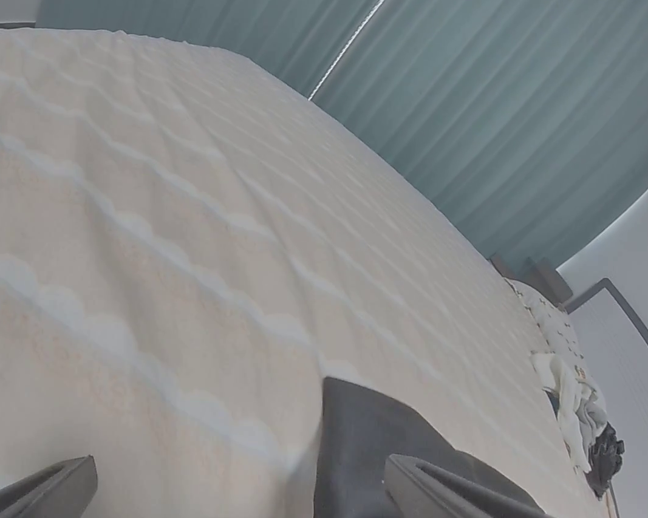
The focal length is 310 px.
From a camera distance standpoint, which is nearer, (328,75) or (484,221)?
(328,75)

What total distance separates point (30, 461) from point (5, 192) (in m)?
0.14

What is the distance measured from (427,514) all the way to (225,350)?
11.7 cm

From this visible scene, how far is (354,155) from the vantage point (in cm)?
84.5

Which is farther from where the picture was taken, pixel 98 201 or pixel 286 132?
pixel 286 132

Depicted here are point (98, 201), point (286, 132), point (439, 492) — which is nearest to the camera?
point (439, 492)

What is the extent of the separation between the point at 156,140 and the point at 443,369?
0.36m

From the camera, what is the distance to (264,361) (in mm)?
163

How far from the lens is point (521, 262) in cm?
184.2

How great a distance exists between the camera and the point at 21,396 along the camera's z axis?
0.07 m

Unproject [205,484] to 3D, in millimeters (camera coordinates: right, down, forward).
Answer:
(-43, 88, 98)

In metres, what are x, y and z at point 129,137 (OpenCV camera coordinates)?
(-0.153, -0.107, 0.222)

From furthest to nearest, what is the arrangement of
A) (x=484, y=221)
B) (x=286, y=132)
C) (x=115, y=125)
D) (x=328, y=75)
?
1. (x=484, y=221)
2. (x=328, y=75)
3. (x=286, y=132)
4. (x=115, y=125)

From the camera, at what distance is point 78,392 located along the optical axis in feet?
0.28

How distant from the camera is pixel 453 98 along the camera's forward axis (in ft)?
4.66

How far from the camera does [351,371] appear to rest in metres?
0.21

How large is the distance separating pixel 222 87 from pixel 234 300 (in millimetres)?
504

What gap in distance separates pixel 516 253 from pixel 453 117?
2.858 ft

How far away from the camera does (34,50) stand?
228 mm

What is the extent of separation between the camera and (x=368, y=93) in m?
1.44

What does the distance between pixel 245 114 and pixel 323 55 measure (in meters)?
1.13

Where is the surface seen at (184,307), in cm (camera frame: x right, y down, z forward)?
(-7.1, 2.4, 14.9)

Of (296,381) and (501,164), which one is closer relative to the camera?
(296,381)
